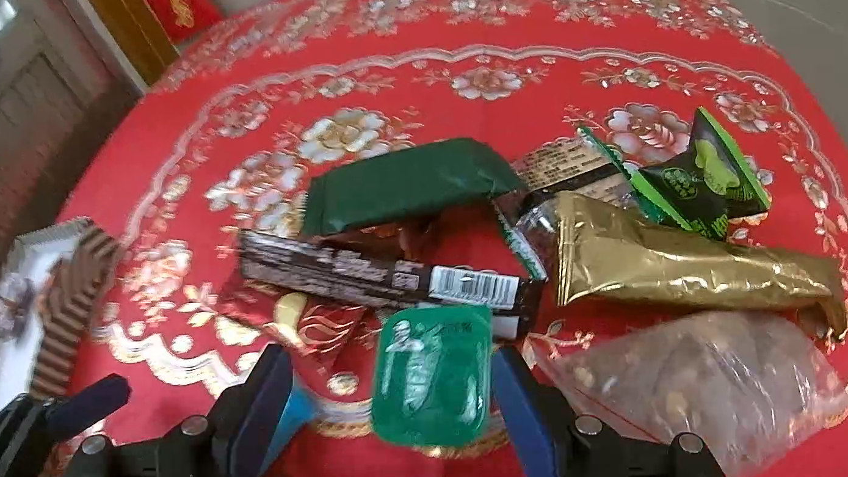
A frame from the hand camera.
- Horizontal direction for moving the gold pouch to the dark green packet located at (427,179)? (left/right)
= left
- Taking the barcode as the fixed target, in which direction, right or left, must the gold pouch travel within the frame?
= left
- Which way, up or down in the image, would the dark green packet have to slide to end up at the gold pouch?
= down
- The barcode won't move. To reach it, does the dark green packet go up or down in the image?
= down
